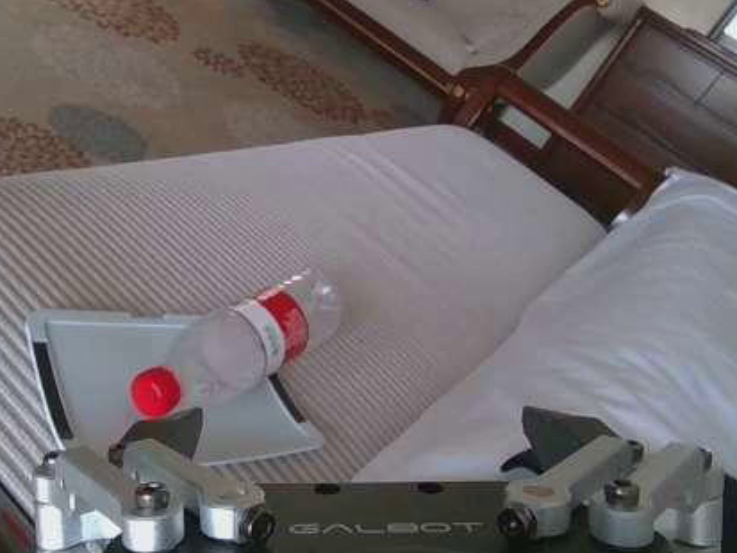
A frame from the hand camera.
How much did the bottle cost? Can't tell its price from the photo.
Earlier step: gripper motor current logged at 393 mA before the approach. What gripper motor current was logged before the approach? It was logged at 393 mA.
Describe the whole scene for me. A striped, cloth-covered surface that looks like a bed holds a light grey tray-like item with a clear bottle lying across it, and white fabric is bunched on the right. Dark wooden furniture and a patterned carpet are visible behind it. The gripper's metal fingers show along the bottom edge.
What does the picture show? A gripper camera view of a clear plastic bottle lying partly on a light grey tray-like object on a striped, cloth-covered surface.
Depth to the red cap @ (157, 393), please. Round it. 45 centimeters.
